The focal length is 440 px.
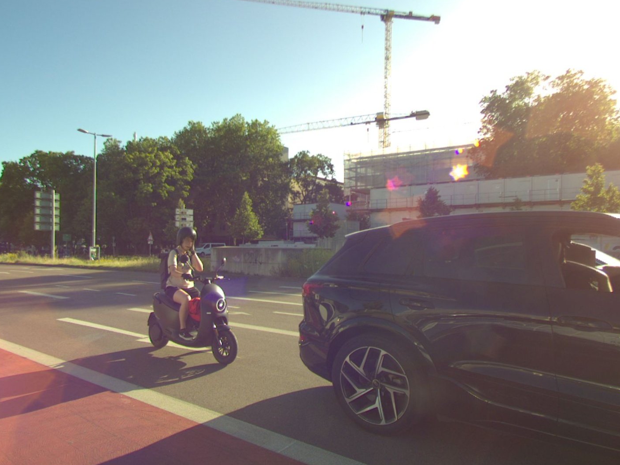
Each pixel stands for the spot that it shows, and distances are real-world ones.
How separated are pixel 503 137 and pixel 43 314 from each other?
56605 millimetres

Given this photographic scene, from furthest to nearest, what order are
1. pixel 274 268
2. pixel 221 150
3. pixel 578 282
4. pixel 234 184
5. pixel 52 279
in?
1. pixel 221 150
2. pixel 234 184
3. pixel 52 279
4. pixel 274 268
5. pixel 578 282

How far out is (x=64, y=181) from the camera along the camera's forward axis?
232 feet

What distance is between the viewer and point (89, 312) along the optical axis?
9.07 metres

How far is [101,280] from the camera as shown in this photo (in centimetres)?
1709

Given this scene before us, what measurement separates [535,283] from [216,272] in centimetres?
369

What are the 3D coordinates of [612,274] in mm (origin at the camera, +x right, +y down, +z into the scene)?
(2203, 297, 3474)

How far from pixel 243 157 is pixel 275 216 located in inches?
468

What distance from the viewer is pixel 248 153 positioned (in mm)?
78570

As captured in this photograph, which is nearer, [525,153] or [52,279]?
[52,279]

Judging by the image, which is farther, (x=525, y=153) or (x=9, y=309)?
(x=525, y=153)

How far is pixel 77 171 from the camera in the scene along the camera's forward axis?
2928 inches

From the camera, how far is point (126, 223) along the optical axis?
64.2 meters

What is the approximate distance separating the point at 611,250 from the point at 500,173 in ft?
183

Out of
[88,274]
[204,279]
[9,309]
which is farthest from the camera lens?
[88,274]

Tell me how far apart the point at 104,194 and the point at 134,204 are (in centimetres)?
1115

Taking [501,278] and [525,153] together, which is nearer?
[501,278]

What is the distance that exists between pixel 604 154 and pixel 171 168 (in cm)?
5495

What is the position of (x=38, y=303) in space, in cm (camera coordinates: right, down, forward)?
(-688, 174, 1047)

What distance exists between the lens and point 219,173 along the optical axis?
257ft

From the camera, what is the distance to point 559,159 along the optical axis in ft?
182

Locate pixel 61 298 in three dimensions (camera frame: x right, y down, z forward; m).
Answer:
(-6.88, 1.77, 11.49)

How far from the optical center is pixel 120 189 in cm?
6549
